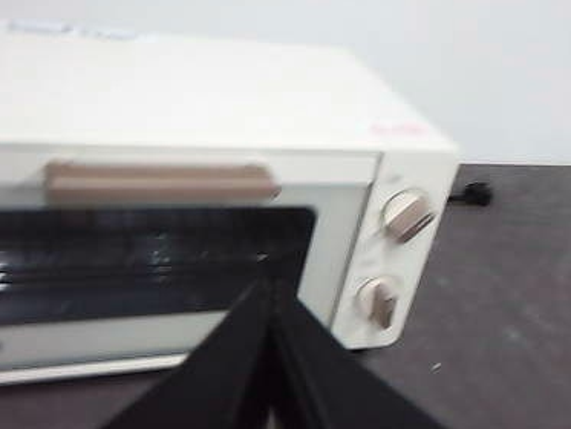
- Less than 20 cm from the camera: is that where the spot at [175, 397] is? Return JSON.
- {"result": true}
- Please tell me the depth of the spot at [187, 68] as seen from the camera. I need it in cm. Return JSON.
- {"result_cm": 52.0}
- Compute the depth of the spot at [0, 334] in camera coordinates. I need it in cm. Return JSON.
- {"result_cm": 45.2}
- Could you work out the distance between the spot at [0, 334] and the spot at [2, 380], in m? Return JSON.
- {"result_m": 0.036}
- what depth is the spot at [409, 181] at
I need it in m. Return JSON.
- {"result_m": 0.486}
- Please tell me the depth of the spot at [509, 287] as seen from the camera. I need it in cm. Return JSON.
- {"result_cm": 74.1}
